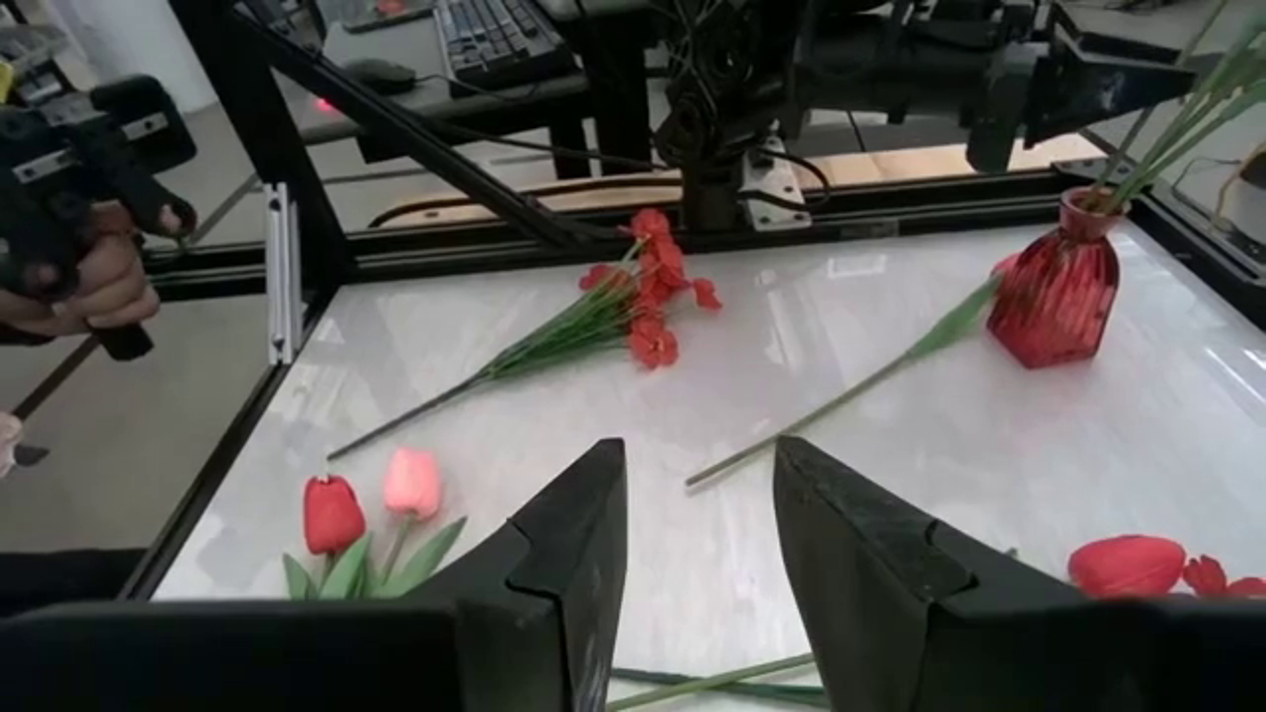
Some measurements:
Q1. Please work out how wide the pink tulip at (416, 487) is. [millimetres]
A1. 34 mm

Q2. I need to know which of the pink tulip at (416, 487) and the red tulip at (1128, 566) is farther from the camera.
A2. the pink tulip

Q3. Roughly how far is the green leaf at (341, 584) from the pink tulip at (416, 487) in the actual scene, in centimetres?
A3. 6.6 cm

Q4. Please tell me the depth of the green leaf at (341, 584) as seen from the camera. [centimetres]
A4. 34.0 cm

